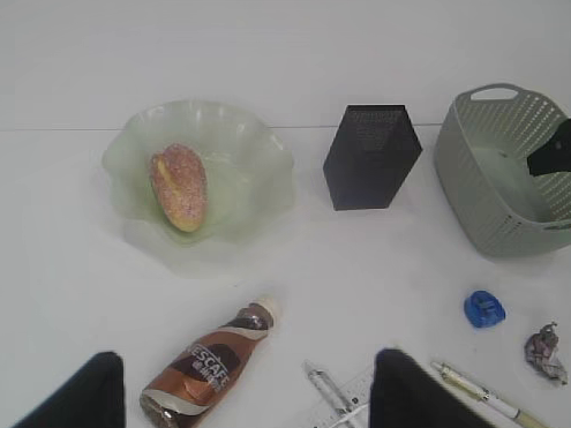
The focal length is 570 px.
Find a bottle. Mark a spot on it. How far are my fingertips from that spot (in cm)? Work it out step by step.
Where the fingertips would meet: at (248, 391), depth ≈ 12.0 cm
Bottle: at (212, 368), depth ≈ 51.4 cm
Forward = object depth - fingertip depth = 51.4 - 12.0 = 39.4 cm
Right of the fingertips ≈ -2.5 cm
Down from the fingertips ≈ 8.3 cm
Total distance = √(forward² + right² + down²) = √(39.4² + (-2.5)² + 8.3²) = 40.3 cm
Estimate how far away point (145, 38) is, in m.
0.826
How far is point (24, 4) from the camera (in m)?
0.831
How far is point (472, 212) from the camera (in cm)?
68.1
